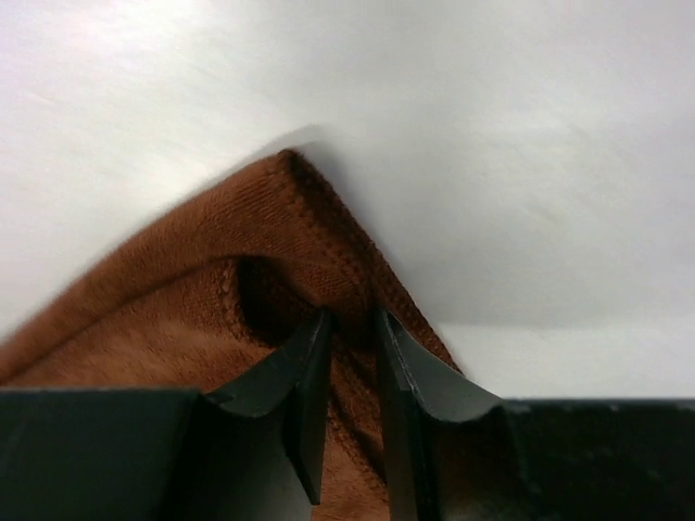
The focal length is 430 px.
Q: How far does point (x=21, y=243) lie from the point of view of this shot? Tell me briefly.
A: From the lens, point (x=21, y=243) is about 16.0 cm away.
Q: How far back from the lens is point (x=643, y=160)? Tell me briefly.
A: The image puts point (x=643, y=160) at a depth of 11.5 cm.
Q: From where this photo was taken, how far away is point (x=160, y=138)? Tell me briefly.
A: From the lens, point (x=160, y=138) is about 13.1 cm away.
Q: From the camera, how far is point (x=449, y=228)? Use a full sentence.
A: From the viewpoint of this photo, point (x=449, y=228) is 13.3 cm away.
